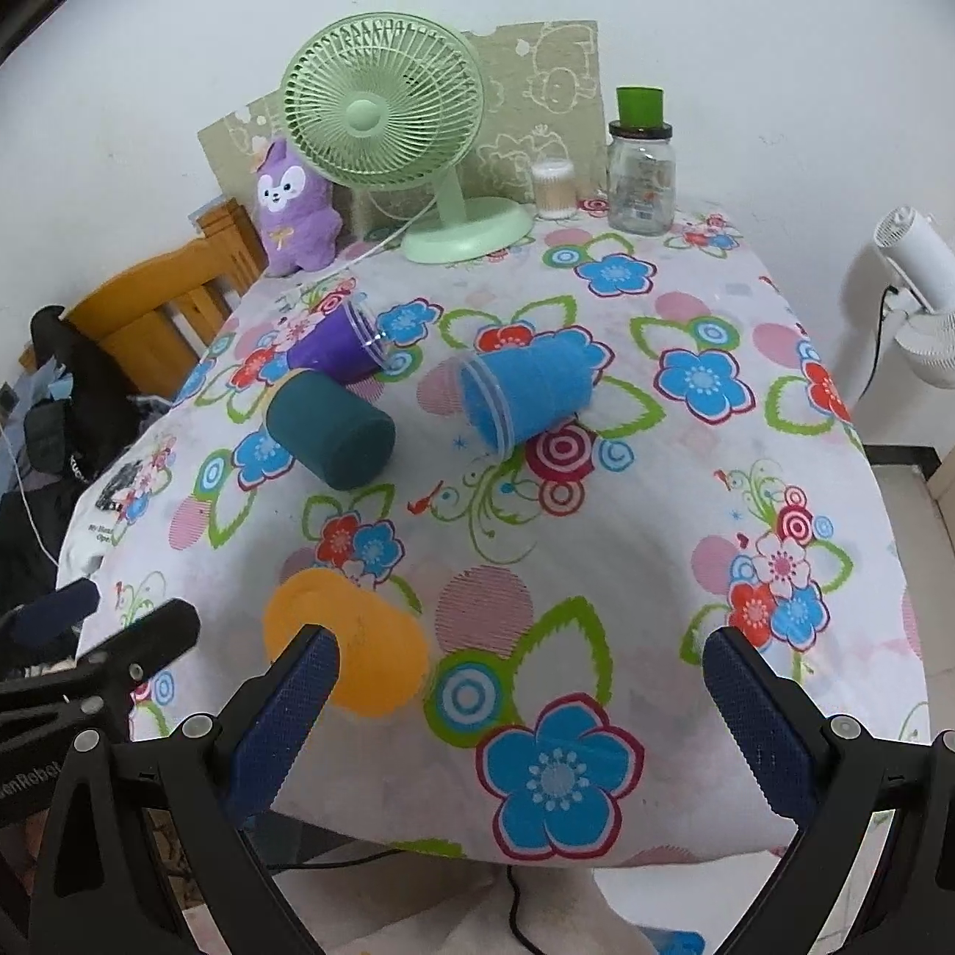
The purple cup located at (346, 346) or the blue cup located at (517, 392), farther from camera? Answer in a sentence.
The purple cup is the farther one.
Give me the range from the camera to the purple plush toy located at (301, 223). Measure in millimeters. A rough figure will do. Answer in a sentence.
The purple plush toy located at (301, 223) sits about 484 millimeters away.
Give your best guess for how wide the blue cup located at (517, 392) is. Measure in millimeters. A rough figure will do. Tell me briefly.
roughly 59 millimeters
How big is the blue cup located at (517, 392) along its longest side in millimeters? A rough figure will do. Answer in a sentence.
I'd put the blue cup located at (517, 392) at 96 millimeters.
